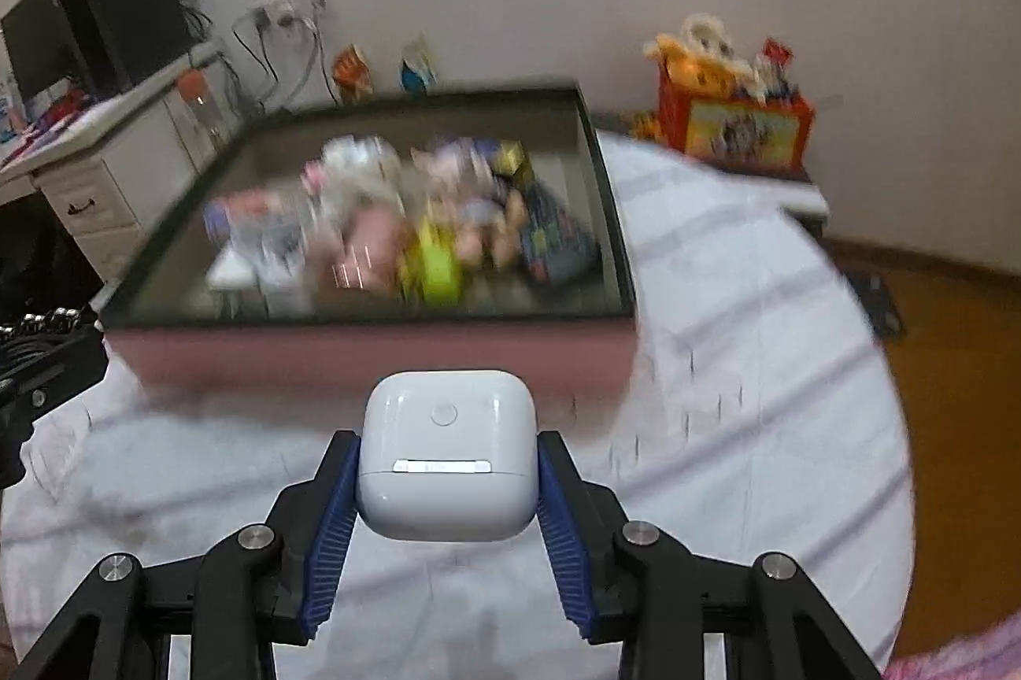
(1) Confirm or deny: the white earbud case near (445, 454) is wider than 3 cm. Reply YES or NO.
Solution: YES.
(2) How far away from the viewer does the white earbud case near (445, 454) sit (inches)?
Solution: About 4.1 in.
